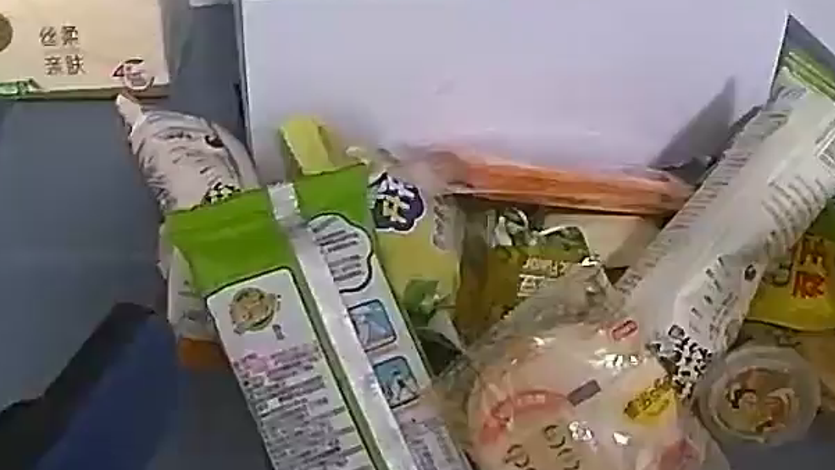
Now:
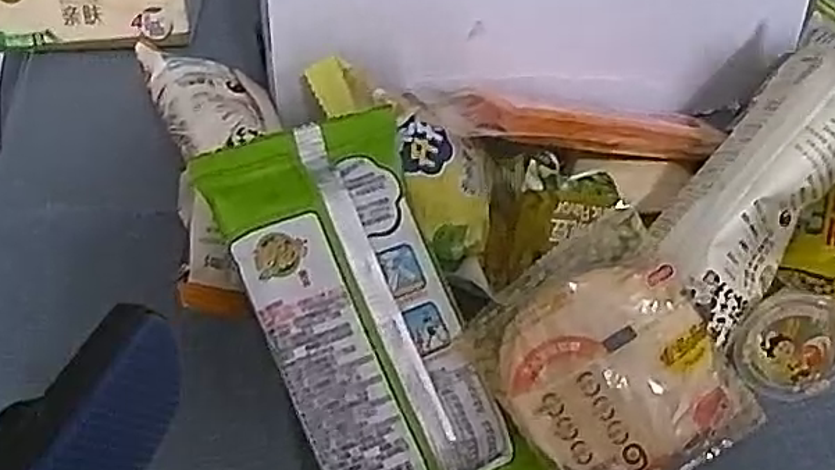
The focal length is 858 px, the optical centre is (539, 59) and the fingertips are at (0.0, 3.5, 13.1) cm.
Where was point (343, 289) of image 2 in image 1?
[315, 343]
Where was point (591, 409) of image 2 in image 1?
[556, 460]
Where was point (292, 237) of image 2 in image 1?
[266, 291]
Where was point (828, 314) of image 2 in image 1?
[792, 366]
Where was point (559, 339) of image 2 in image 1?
[525, 392]
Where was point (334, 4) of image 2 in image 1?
[309, 62]
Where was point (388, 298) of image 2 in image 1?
[359, 352]
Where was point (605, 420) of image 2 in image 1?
out of view
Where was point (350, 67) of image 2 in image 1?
[325, 124]
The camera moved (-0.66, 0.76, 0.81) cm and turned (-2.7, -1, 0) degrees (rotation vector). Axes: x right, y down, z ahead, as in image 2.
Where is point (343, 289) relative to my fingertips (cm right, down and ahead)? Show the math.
In image 1: (315, 343)
Lens distortion: too large to triangulate
Estimated depth ≈ 27.3 cm
Right of the camera ≈ -6.5 cm
Down from the camera ≈ 7.6 cm
Offset = (right, down, depth) − fingertips = (-6.5, 7.6, 27.3) − (0.0, 3.5, 13.1) = (-6.5, 4.1, 14.2) cm
Between the fingers? no
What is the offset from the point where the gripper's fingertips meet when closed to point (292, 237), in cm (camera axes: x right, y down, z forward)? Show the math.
In image 1: (266, 291)
Lens distortion: too large to triangulate
Estimated depth ≈ 27.4 cm
Right of the camera ≈ -8.3 cm
Down from the camera ≈ 5.9 cm
Offset = (right, down, depth) − fingertips = (-8.3, 5.9, 27.4) − (0.0, 3.5, 13.1) = (-8.3, 2.4, 14.3) cm
Between the fingers? no
